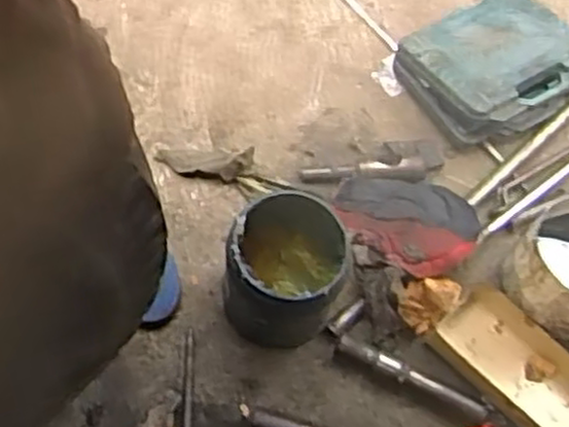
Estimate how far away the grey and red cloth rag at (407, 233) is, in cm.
102.1
